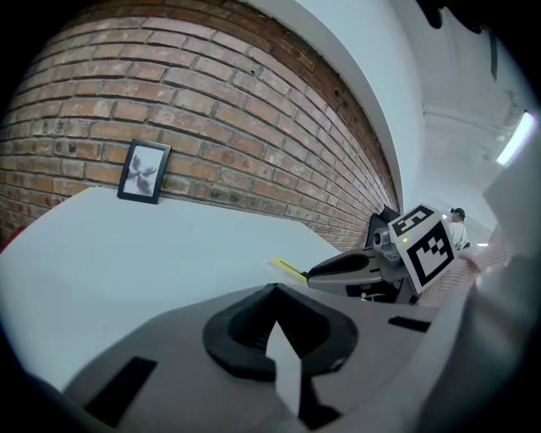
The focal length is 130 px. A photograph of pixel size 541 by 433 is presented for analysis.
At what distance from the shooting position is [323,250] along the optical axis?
0.401 m

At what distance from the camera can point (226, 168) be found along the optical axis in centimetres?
35.8

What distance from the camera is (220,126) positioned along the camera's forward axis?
296 millimetres

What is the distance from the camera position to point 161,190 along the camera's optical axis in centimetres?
29.1

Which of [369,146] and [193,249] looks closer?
[193,249]

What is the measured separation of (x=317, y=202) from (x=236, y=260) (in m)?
0.516

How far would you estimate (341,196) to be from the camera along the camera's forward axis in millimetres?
702

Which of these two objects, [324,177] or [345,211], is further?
[345,211]

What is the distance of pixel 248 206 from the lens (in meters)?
0.449

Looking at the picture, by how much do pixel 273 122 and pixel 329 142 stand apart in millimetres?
286

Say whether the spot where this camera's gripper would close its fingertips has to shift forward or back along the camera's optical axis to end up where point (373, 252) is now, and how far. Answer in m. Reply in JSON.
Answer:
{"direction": "forward", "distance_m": 0.048}

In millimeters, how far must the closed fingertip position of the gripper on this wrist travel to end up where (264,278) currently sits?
116

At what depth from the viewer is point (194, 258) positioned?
0.185m

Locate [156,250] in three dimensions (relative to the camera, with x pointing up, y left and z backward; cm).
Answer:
(-5.2, 18.1, -15.7)

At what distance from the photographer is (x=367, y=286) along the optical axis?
11.8 cm

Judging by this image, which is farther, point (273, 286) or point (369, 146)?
point (369, 146)

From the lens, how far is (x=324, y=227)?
2.469 ft

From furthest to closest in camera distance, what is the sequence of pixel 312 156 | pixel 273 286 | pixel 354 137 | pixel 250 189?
pixel 354 137
pixel 312 156
pixel 250 189
pixel 273 286

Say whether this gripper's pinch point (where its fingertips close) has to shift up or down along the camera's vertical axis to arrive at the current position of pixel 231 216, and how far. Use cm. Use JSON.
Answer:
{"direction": "up", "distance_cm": 5.7}

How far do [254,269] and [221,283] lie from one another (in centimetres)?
6.9

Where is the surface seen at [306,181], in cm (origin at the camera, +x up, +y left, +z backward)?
(15.7, -14.7, -52.5)

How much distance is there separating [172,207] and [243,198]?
223mm

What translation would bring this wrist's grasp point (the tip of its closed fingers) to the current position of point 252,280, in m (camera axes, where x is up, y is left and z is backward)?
(-0.050, 0.041, -0.088)

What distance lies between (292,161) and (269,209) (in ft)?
0.670

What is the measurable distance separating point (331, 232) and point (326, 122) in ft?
2.184

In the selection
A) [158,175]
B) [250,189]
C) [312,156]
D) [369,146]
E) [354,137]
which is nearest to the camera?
[158,175]

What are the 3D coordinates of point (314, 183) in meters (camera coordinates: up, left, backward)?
(0.155, -0.190, -0.553)
